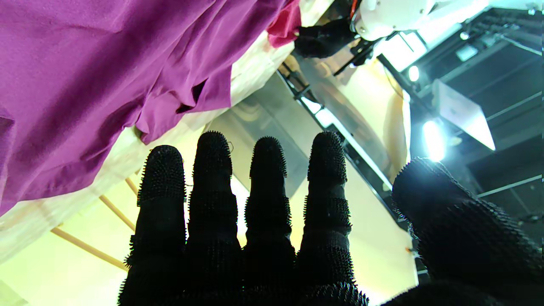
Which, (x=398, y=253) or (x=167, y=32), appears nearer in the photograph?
(x=167, y=32)

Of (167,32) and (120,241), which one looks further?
(120,241)

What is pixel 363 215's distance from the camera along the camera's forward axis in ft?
3.516

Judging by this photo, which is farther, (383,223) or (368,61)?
(383,223)

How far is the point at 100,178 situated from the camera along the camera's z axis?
0.403 metres

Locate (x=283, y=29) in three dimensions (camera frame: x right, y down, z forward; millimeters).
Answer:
(33, -267, 488)

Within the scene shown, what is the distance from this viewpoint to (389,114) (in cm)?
208.5

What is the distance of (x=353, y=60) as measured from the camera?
0.886m

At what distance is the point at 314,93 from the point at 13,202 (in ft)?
4.850

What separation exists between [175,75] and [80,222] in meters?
0.424

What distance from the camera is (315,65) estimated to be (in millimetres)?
1709

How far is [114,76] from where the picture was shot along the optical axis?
18.9 centimetres

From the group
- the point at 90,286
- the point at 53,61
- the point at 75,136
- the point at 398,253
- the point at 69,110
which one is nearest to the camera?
the point at 53,61

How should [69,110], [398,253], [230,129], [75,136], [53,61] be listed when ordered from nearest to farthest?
[53,61]
[69,110]
[75,136]
[230,129]
[398,253]

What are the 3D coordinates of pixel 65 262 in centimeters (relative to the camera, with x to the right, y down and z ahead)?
(-38.7, 20.4, 43.6)

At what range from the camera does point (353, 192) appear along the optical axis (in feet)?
3.583

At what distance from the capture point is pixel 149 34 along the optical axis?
0.600ft

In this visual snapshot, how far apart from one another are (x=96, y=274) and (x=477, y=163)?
427.6 centimetres

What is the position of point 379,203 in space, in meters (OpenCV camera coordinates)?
(0.574, 0.245, 1.199)

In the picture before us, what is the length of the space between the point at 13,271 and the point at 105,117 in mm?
377

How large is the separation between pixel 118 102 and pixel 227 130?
0.548 m

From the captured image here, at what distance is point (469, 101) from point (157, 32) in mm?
1625

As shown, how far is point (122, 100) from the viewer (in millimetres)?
253
